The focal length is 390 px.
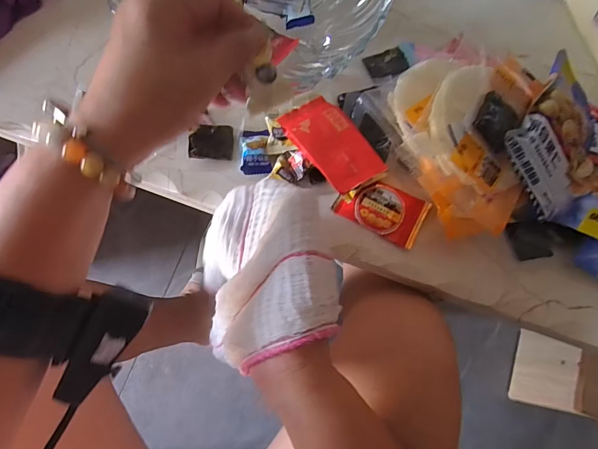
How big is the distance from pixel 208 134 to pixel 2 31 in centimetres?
25.9

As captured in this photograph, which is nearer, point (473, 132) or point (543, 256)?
point (473, 132)

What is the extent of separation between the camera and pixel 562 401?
0.64 metres

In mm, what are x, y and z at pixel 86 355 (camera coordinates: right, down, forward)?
(-126, 77, 221)

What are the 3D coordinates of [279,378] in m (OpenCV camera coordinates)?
(-0.013, 0.094, 0.236)

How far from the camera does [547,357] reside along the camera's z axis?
71.2 cm

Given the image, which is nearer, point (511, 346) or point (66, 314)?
point (66, 314)

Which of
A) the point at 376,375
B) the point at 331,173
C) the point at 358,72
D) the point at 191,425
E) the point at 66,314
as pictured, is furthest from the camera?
the point at 191,425

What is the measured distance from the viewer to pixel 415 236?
36.2 cm

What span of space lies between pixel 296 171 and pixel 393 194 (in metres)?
0.09

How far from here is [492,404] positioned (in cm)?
75.7

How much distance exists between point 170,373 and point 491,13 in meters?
0.76

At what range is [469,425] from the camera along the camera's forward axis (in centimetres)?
74.9

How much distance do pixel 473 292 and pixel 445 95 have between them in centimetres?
17.0

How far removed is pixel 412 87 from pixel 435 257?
0.15 m

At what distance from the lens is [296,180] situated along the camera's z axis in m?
0.36

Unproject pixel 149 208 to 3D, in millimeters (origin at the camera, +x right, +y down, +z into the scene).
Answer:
(-358, -37, 911)

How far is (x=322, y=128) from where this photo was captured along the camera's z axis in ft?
1.18

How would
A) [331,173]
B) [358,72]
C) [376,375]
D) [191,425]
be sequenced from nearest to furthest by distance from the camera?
[376,375] < [331,173] < [358,72] < [191,425]

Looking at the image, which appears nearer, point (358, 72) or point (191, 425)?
point (358, 72)

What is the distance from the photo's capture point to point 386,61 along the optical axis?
415 mm

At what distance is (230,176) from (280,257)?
16.0 cm

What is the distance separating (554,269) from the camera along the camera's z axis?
36.2cm
